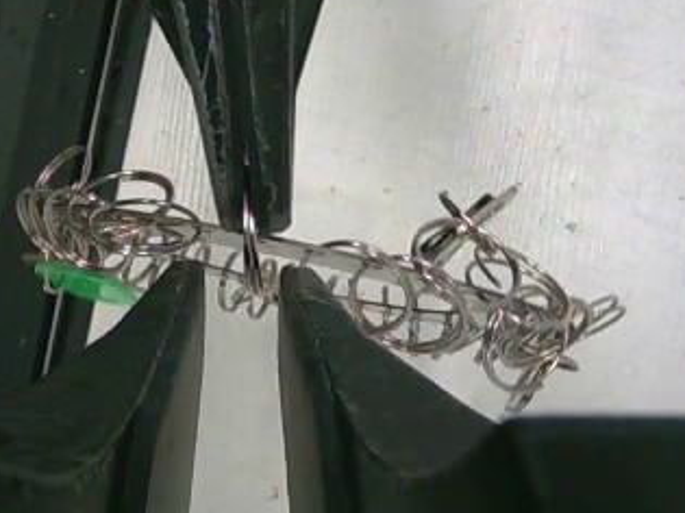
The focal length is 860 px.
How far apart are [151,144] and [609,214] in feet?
0.740

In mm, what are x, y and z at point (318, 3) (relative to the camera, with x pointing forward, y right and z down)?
(167, -5, -50)

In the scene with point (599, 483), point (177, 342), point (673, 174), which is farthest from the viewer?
point (673, 174)

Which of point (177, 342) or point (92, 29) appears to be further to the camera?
point (92, 29)

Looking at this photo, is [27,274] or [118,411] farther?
[27,274]

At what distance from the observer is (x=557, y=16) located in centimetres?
41.9

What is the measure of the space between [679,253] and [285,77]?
12.76 inches

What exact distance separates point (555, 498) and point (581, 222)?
1.305ft

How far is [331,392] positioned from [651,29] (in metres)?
0.378

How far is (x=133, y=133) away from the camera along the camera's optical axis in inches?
16.84

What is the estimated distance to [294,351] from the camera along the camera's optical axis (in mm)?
109

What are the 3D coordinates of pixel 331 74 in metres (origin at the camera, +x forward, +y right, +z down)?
(0.423, -0.006, -0.091)

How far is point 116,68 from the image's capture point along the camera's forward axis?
43.0 centimetres

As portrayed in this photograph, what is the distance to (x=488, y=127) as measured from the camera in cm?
41.9

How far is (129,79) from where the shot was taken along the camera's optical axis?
1.409ft

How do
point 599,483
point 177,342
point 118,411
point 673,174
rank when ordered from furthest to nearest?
1. point 673,174
2. point 177,342
3. point 118,411
4. point 599,483

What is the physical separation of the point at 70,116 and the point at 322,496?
0.393 m

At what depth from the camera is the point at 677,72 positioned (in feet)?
1.364

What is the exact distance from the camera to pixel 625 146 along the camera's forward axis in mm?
416

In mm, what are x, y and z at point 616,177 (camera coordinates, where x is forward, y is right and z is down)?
(416, 128, -38)

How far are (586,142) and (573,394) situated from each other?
11.8cm

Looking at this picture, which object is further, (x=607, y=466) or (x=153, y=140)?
(x=153, y=140)

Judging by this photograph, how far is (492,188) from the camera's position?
0.419 meters
